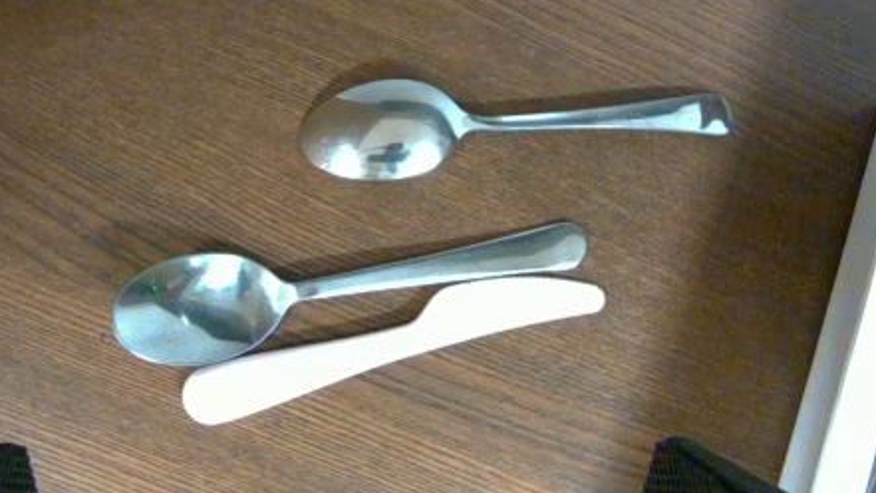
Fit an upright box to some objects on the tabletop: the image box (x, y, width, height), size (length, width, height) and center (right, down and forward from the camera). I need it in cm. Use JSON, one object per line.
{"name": "silver metal spoon", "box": [113, 223, 473, 143], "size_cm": [18.8, 3.9, 2.6], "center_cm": [-2.6, 1.3, 25.1]}

